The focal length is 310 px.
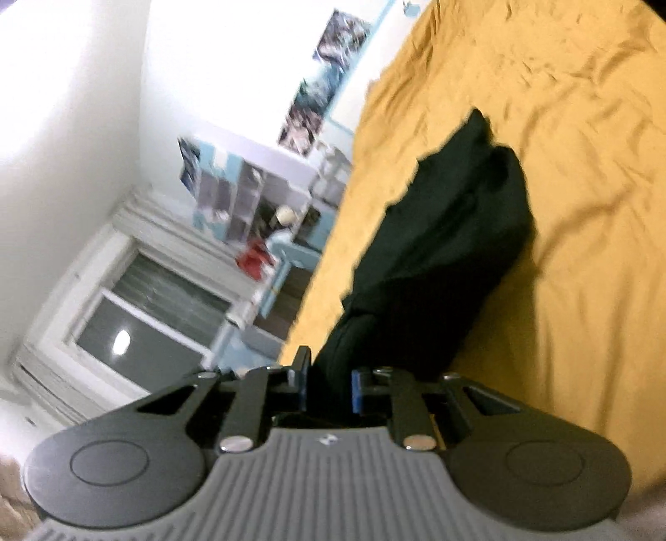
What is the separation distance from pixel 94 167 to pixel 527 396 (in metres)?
3.450

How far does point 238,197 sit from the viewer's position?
2923 millimetres

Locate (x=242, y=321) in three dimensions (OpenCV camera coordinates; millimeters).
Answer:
(-883, 413, 2973)

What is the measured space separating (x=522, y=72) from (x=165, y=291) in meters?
3.526

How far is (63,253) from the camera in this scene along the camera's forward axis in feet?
7.721

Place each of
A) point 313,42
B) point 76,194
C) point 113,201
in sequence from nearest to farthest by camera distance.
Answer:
1. point 313,42
2. point 76,194
3. point 113,201

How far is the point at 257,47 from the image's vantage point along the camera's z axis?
6.077 feet

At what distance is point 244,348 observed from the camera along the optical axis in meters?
3.063

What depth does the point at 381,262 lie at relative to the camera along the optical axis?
68.6 centimetres

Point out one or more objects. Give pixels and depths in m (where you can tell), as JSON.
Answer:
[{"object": "yellow bedsheet", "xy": [583, 167], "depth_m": 0.167}, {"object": "window", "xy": [142, 325]}]

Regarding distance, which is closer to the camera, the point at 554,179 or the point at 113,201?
the point at 554,179

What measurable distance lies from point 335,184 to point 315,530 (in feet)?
8.010

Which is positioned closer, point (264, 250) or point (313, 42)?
point (313, 42)

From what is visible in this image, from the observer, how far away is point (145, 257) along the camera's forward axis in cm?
316.0

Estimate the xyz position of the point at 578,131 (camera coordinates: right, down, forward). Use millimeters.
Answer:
(217, -131, 187)

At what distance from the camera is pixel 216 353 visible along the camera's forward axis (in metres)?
2.932

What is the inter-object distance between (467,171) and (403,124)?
1136mm

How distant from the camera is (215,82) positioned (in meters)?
2.156
